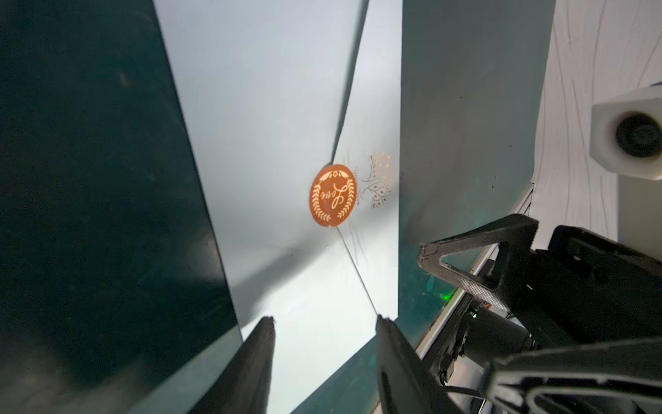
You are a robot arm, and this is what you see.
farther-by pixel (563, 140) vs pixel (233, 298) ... 27.5 centimeters.
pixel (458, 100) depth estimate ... 17.9 centimeters.
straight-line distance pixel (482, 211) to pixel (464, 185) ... 7.9 centimeters.
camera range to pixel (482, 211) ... 27.6 centimeters.
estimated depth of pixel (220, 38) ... 7.1 centimeters.
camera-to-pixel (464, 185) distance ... 22.3 centimeters.
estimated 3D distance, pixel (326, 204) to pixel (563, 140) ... 46.5 centimeters.
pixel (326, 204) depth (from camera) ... 11.4 centimeters.
